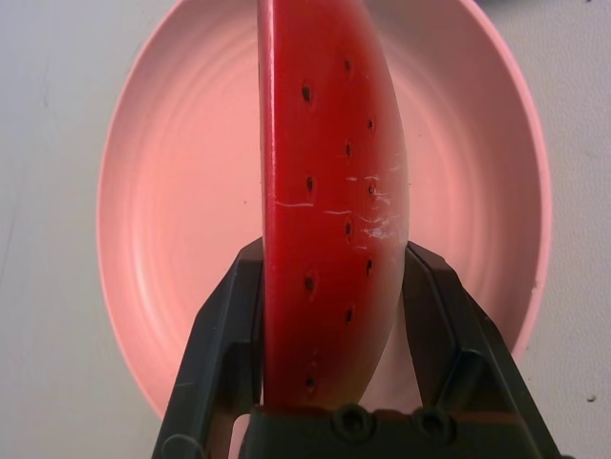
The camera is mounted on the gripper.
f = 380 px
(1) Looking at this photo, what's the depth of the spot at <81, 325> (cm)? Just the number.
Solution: 26.0
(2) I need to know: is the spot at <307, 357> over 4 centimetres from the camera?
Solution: yep
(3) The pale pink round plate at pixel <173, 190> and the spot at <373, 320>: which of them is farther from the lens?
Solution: pale pink round plate at pixel <173, 190>
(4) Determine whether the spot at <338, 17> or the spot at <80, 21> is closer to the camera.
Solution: spot at <338, 17>
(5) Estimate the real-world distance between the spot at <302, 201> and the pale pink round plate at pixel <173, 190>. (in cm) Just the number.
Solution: 13.6
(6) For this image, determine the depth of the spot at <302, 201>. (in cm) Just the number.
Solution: 7.8
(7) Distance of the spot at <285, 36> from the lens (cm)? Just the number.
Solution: 7.6
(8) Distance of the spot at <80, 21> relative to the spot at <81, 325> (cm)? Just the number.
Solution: 20.8
